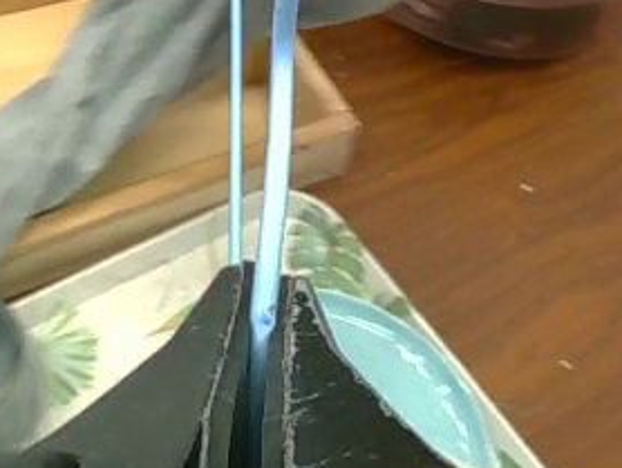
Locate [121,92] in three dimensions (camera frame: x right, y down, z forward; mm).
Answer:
(-101, -75, 460)

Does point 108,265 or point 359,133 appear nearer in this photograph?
point 108,265

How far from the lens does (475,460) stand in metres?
0.511

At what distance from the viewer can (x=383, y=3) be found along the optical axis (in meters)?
0.418

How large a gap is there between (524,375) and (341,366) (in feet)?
1.599

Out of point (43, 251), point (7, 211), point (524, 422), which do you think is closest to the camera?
point (7, 211)

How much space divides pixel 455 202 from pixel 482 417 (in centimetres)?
16.6

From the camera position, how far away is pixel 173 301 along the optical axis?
534mm

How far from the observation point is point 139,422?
0.279 ft

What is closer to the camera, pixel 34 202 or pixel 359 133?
pixel 34 202

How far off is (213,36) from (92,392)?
8.13 inches

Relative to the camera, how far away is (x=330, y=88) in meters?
0.590

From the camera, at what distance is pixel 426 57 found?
70.5 centimetres

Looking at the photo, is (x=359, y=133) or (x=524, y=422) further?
(x=359, y=133)

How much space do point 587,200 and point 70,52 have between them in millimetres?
395

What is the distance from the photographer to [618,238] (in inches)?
25.31

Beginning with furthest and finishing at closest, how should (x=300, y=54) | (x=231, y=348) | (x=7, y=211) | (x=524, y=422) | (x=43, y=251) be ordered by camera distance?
(x=300, y=54) > (x=524, y=422) > (x=43, y=251) > (x=7, y=211) > (x=231, y=348)

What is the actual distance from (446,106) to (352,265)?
181 millimetres

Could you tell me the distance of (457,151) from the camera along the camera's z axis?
65.7cm

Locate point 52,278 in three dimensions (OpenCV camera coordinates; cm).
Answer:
(-15.3, 2.6, 52.2)

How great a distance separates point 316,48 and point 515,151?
17.6 cm

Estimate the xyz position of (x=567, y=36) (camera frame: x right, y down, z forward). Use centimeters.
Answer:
(20.4, -15.6, 68.0)

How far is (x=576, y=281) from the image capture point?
61.2 centimetres
